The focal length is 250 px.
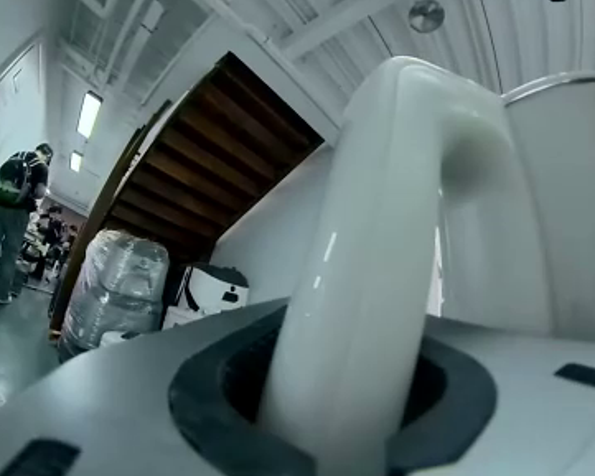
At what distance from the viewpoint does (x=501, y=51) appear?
3.612ft

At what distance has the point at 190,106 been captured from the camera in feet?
6.056

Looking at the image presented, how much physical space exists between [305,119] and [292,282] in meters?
1.429

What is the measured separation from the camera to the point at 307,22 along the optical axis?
4.300 ft

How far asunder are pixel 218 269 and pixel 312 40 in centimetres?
198.0

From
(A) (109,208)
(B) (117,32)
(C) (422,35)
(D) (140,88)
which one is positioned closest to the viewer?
(C) (422,35)

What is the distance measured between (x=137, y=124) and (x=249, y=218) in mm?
1787

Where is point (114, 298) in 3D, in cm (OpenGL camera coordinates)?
(-129.1, -49.0, -163.3)

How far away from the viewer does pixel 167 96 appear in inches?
78.01

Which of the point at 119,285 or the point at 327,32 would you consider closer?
the point at 327,32

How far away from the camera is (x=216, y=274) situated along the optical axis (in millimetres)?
2189

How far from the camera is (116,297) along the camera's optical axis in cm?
164.1

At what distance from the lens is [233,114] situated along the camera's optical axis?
1.961m

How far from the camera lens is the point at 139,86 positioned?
2.038 meters

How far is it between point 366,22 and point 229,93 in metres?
1.254

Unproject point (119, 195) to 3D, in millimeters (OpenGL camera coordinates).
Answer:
(-1838, 349, -2294)

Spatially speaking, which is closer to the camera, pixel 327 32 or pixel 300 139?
pixel 327 32

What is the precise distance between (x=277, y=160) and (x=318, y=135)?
511 mm

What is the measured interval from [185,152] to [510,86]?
9.604 feet

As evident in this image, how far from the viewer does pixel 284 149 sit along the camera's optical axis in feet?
7.932

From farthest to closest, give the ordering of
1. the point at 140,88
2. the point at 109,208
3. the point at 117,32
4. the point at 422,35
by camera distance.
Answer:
the point at 109,208 → the point at 140,88 → the point at 117,32 → the point at 422,35

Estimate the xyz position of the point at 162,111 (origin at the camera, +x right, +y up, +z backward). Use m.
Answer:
(-1.392, 1.189, -2.127)

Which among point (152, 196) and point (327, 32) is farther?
point (152, 196)
